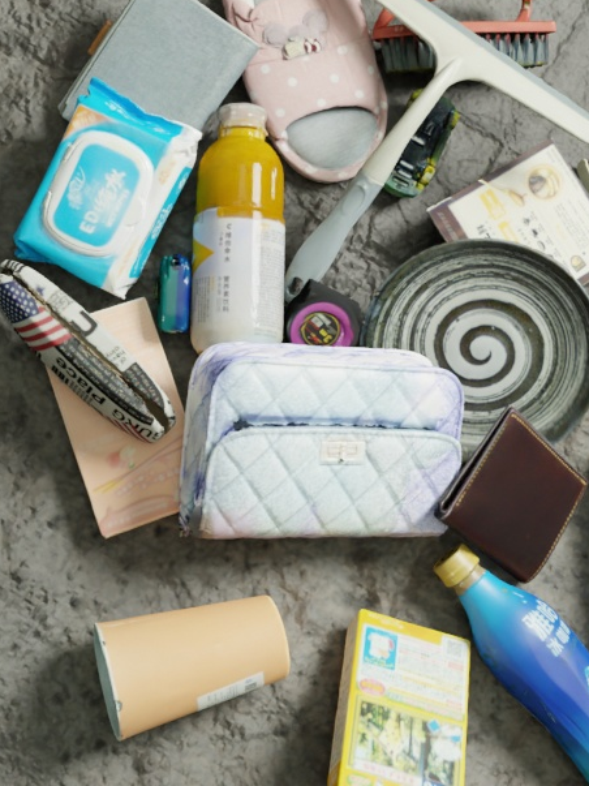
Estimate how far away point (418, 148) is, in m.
0.925
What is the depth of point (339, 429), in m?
0.799
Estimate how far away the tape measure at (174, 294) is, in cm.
87.3
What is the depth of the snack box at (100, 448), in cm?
86.3
